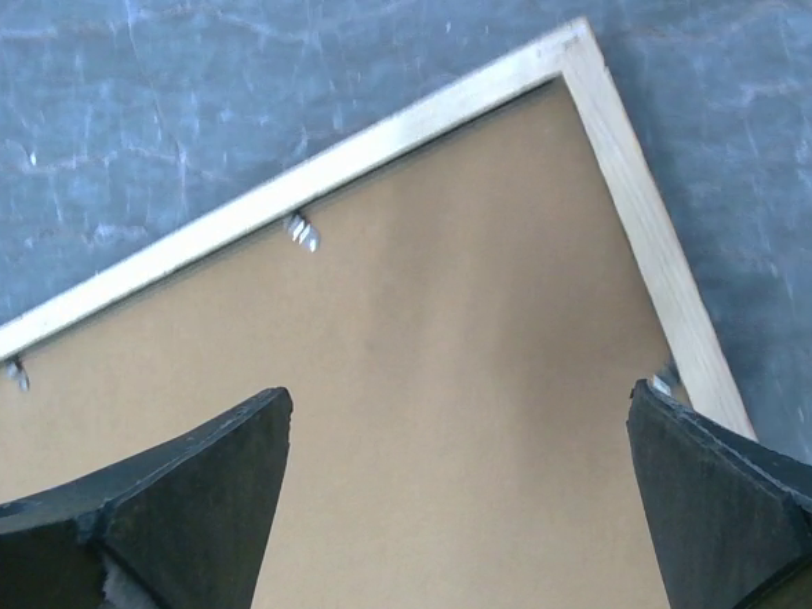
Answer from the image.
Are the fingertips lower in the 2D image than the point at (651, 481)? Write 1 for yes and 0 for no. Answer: 0
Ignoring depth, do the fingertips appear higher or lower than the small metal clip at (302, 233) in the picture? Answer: lower
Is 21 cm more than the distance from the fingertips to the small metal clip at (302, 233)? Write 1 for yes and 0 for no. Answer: 1
